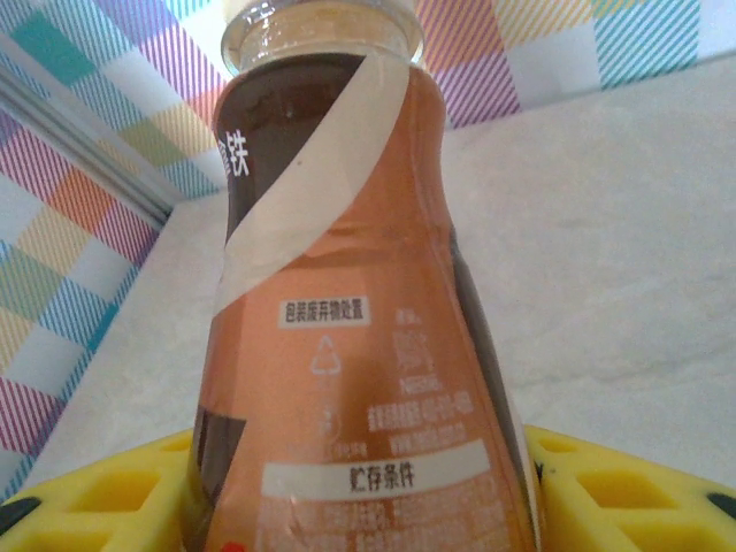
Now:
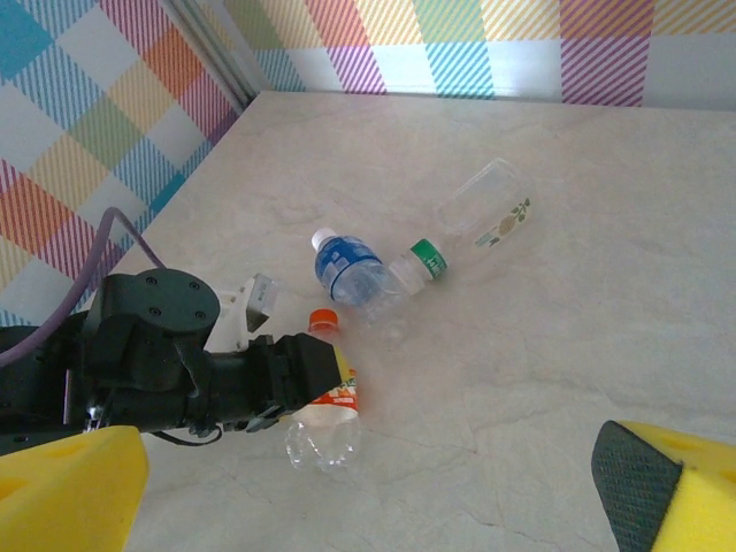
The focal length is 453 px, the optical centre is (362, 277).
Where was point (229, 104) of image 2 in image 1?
[147, 224]
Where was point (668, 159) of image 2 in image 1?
[560, 146]
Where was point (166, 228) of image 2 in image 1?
[107, 362]
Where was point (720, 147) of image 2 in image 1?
[598, 123]
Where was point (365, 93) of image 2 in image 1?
hidden
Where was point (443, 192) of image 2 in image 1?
hidden
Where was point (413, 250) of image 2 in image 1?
hidden
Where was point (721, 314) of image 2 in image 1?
[660, 262]
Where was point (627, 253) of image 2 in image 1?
[556, 237]
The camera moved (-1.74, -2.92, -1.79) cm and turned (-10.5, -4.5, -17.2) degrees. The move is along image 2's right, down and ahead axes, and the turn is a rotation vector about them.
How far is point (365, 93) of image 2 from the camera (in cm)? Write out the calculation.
Match in image 1: hidden, so can't triangulate
Estimated depth ~ 72.3 cm
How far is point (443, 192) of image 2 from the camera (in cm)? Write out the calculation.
Match in image 1: hidden, so can't triangulate
Estimated depth ~ 54.4 cm
